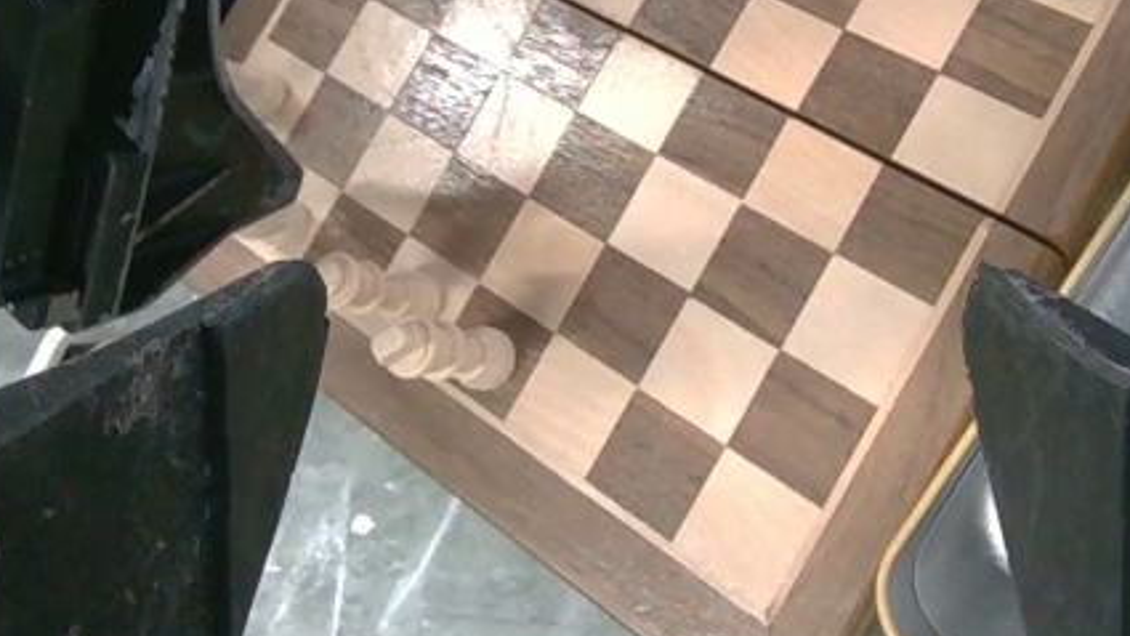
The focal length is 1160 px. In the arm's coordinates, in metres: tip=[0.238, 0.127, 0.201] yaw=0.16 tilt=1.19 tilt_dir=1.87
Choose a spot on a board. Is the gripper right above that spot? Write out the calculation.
Board: at (668, 102)
Going straight down, the gripper lands at: (876, 405)
Error right in the picture ≈ -0.058 m
Error up in the picture ≈ 0.089 m
Picture right, in the arm's axes = (cos(yaw), sin(yaw)) = (cos(0.16), sin(0.16)) = (0.987, 0.159)
Picture up, in the arm's axes = (-sin(yaw), cos(yaw)) = (-0.159, 0.987)
Move = error right · picture right + error up · picture up = -0.058 · (0.987, 0.159) + 0.089 · (-0.159, 0.987) = (-0.071, 0.079) m
New position = tip + move = (0.238, 0.127) + (-0.071, 0.079) = (0.167, 0.206) m
Length of the move = √((-0.071)² + 0.079²) = 0.106 m
Lined up (within 0.02 m)? 0.106 ≥ 0.02, so no
